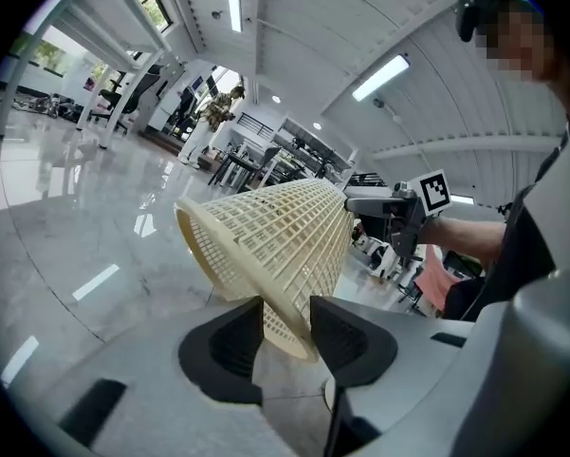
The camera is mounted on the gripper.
**At what distance from the camera does the spot at pixel (327,160) appear (feet)?**
around 10 ft

**Which is at a greater distance from the camera, the spot at pixel (412,194) or the spot at pixel (356,124)?**
the spot at pixel (356,124)

**Please tell me the depth of the spot at pixel (381,135) as seen from the camera. In feet, please.**
around 9 ft

**Find the distance between the spot at pixel (408,137) and the camera. In feet, please.**
around 7 ft

**Am I right that the spot at pixel (380,104) is closer to the camera than the spot at pixel (370,113), or not? Answer yes or no.**
yes

**dist the spot at pixel (381,135) to the spot at pixel (408,137) (feet)?**
around 2 ft

